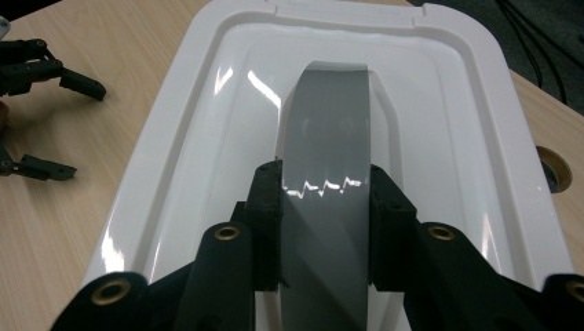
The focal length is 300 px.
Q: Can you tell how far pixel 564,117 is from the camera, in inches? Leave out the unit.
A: 12.0
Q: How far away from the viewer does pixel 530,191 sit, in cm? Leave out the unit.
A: 10.0
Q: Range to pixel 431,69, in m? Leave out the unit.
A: 0.162
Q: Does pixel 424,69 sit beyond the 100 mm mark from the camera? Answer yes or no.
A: Yes.
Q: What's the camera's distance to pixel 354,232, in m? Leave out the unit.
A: 0.074
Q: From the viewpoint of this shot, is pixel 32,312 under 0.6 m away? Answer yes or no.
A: Yes.
